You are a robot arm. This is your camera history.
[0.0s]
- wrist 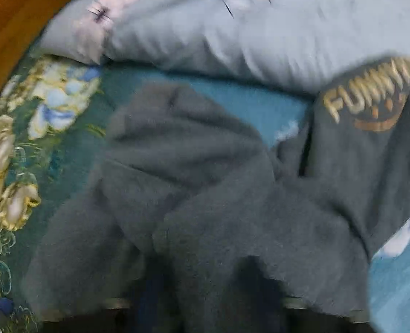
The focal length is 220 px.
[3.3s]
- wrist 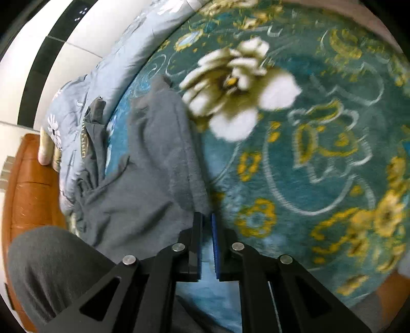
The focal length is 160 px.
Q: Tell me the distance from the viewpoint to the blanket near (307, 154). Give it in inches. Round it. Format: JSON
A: {"answer_in": 4}
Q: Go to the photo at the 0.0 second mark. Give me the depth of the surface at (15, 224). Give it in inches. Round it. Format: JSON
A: {"answer_in": 10}
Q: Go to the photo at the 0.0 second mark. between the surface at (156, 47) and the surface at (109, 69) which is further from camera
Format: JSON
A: {"answer": "surface at (109, 69)"}
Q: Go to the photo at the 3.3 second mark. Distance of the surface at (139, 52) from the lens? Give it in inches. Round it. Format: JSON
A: {"answer_in": 11}
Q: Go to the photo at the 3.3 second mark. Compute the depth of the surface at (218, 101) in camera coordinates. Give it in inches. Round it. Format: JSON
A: {"answer_in": 6}
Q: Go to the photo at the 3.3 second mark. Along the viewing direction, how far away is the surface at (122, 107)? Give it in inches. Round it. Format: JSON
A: {"answer_in": 13}
